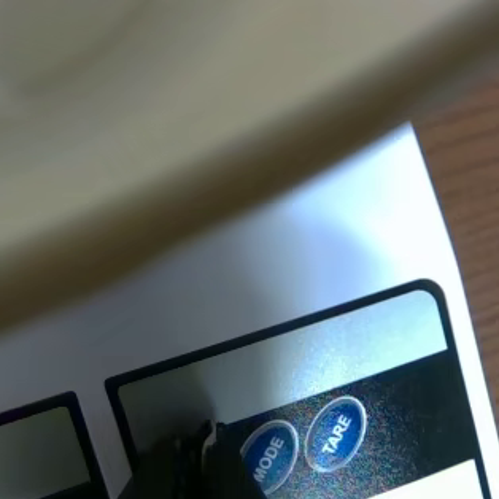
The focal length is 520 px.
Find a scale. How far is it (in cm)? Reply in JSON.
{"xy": [288, 332], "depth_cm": 9.8}
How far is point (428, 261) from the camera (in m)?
0.102
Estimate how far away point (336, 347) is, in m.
0.100
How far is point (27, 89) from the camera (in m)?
0.107
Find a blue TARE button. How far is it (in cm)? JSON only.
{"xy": [337, 429], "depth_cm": 10.0}
